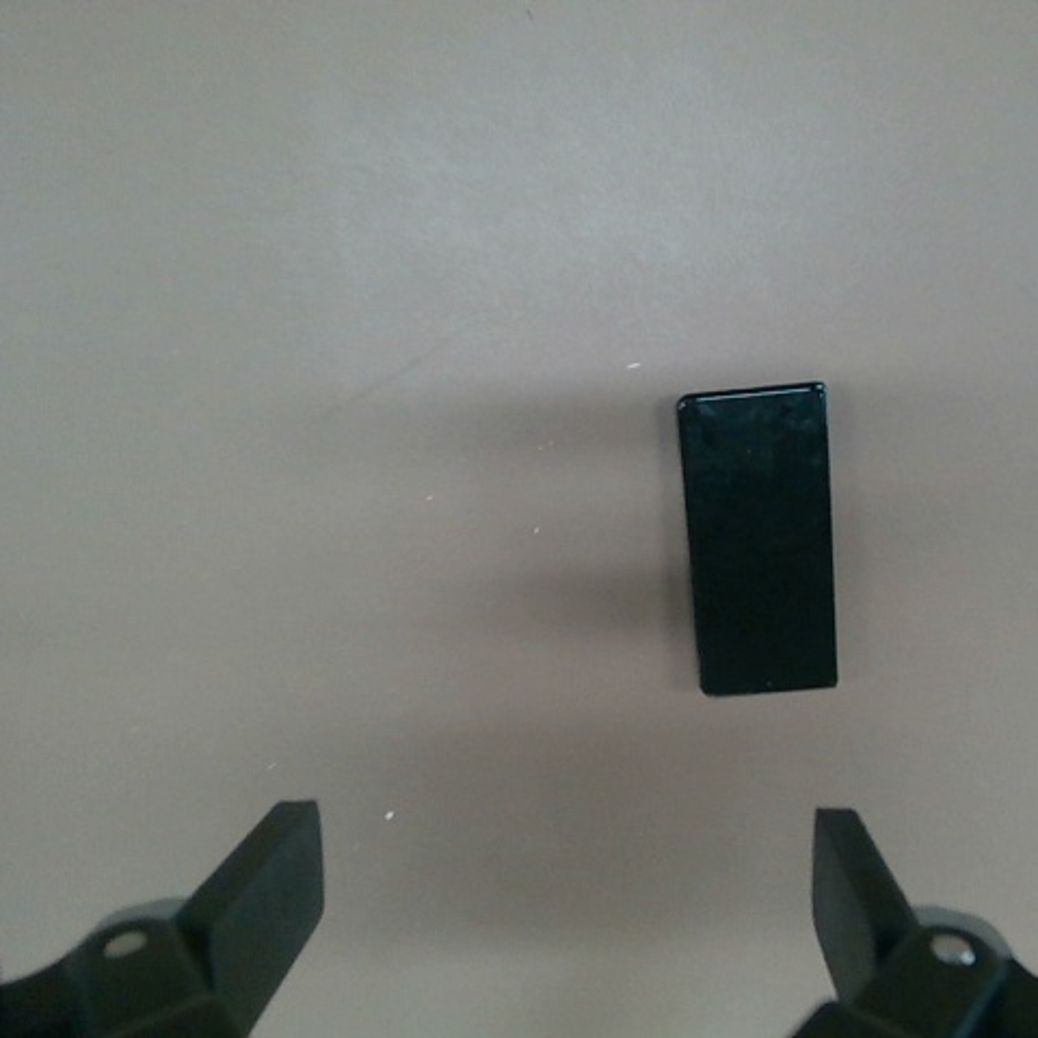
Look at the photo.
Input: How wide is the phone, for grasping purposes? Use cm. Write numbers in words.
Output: Seven centimetres
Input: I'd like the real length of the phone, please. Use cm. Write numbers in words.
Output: Sixteen centimetres
